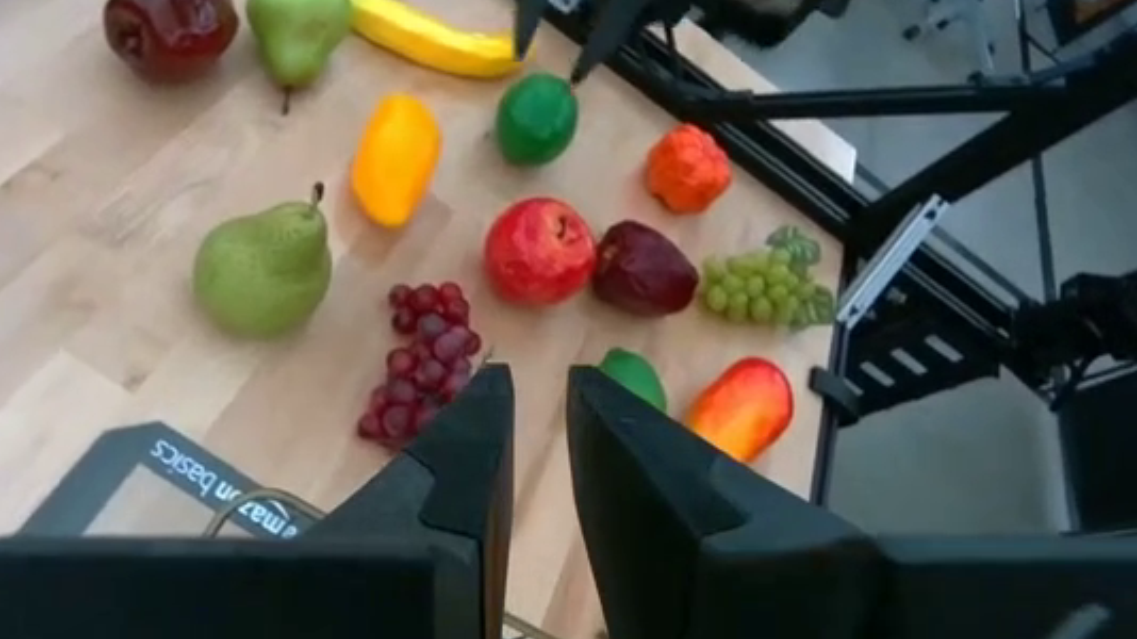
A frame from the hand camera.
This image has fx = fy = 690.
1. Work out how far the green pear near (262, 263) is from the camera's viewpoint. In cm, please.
The green pear near (262, 263) sits about 38.2 cm away.
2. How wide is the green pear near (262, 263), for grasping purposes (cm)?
About 8.0 cm.
